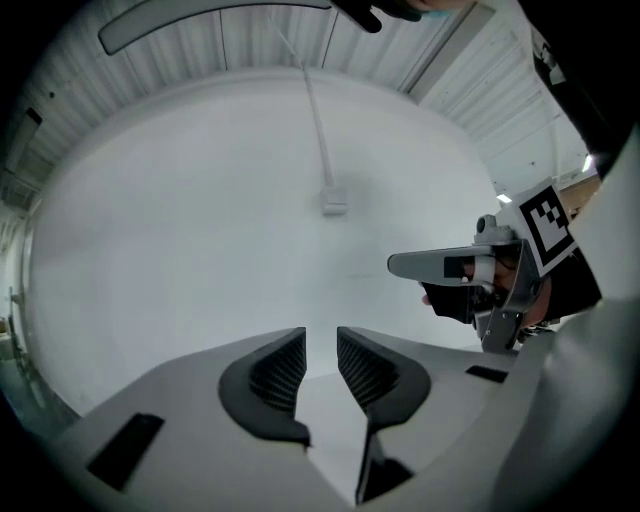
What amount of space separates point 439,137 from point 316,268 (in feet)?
4.574

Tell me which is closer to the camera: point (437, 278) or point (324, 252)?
point (437, 278)

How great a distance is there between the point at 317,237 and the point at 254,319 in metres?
0.317

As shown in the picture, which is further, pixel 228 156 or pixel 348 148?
pixel 348 148

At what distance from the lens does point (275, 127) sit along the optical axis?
0.509 meters

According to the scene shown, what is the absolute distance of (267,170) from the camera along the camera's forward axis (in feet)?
1.559

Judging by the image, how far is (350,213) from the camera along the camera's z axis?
1.700 feet

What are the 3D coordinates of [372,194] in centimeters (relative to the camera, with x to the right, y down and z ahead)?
(21.1, -23.8, 55.2)

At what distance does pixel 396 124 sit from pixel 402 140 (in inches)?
5.96

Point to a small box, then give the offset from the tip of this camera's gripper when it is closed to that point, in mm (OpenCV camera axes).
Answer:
[335,205], offset (45, -210, 354)

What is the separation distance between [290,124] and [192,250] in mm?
629

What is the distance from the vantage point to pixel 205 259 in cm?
39.4

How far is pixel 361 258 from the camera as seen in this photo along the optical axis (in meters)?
0.504

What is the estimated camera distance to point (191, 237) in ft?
1.284

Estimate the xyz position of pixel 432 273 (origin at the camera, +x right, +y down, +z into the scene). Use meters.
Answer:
(0.107, 0.018, 0.122)

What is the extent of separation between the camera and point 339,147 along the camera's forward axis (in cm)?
55.5

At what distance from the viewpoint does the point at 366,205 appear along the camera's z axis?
0.539 m

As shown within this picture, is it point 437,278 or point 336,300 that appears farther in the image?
point 336,300
